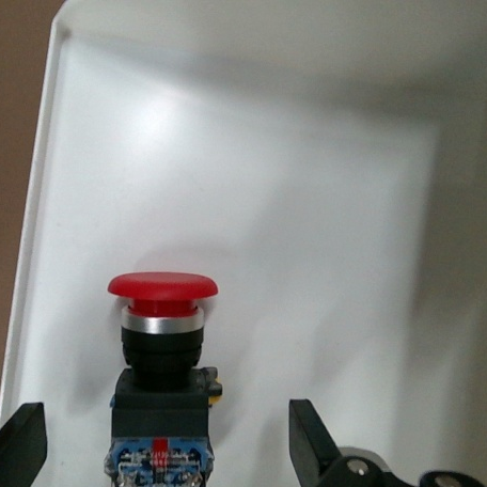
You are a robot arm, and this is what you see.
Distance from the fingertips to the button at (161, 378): 3.3cm.
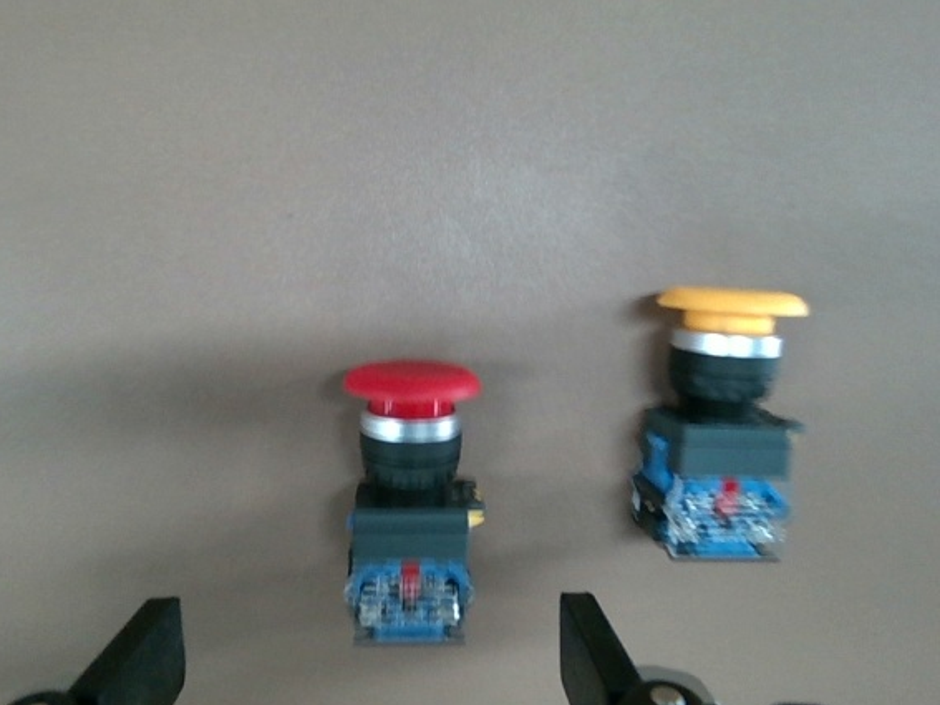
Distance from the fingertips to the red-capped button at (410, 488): 3.3cm.
